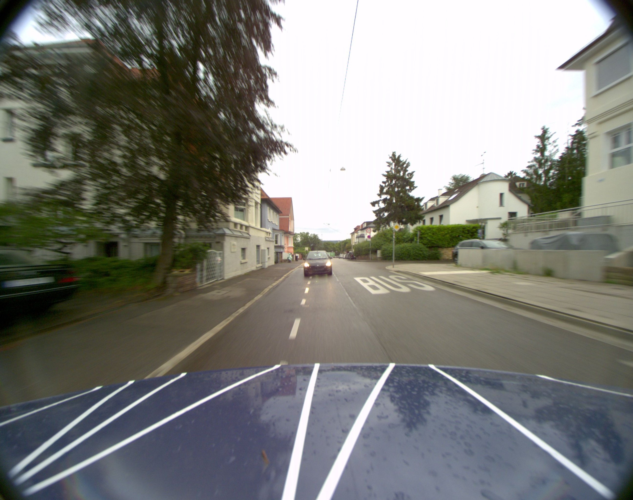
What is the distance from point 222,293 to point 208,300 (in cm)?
114

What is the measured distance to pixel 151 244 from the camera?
10.2 meters

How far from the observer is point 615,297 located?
5691mm

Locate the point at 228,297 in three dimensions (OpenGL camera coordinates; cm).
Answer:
(-299, -151, -748)

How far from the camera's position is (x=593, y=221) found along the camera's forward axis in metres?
10.7

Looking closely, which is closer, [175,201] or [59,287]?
[59,287]

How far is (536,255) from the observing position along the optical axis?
346 inches

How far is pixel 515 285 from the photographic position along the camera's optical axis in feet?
25.3

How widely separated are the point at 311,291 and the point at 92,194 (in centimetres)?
685

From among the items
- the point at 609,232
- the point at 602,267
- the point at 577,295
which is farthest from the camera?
the point at 609,232

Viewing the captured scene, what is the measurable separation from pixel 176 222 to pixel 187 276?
2154 mm

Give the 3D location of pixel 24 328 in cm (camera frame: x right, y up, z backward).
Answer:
(-562, -146, -426)

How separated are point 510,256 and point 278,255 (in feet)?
65.3

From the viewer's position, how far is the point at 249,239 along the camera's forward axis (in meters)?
13.5

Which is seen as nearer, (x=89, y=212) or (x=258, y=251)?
(x=89, y=212)

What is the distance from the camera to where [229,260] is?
35.1 feet

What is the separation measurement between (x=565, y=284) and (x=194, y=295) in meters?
12.7

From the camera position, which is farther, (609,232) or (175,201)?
(609,232)

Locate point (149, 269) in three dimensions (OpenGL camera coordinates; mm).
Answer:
(-5735, -580, -7571)

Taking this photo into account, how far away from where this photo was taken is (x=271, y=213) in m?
29.2

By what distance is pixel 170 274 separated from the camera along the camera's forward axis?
7243 millimetres

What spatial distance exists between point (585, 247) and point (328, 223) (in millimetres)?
42471

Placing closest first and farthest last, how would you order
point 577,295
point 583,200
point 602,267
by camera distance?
point 577,295 < point 602,267 < point 583,200
